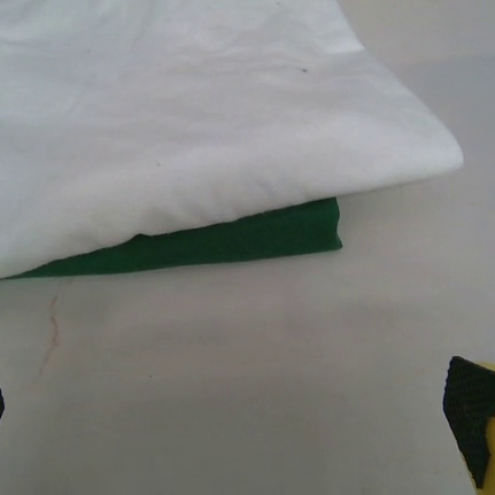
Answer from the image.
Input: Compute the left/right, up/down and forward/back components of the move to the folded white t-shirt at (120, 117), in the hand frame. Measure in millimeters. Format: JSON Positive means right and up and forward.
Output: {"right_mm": -44, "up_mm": 25, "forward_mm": 132}
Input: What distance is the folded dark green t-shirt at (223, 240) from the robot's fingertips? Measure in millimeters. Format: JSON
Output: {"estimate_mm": 95}
